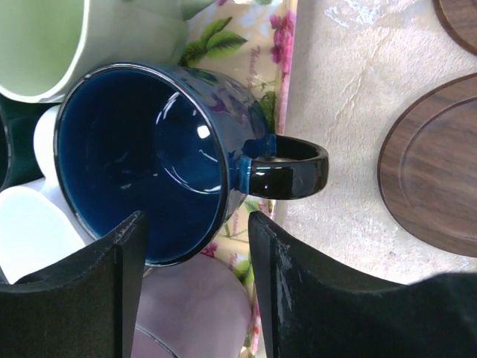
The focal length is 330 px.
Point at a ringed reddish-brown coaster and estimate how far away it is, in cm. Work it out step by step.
Location: (444, 163)
Edge pixels: (444, 85), (444, 249)
Size in pixels = 249 - 85 = 164 px
Actual size ≈ 8.2 cm
Distance = focal length · actual size / size in pixels = 330 · 8.2 / 164 = 16.5 cm
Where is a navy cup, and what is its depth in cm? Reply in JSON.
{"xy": [168, 147], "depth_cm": 20.5}
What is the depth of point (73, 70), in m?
0.132
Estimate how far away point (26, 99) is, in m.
0.149
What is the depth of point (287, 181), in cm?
11.9
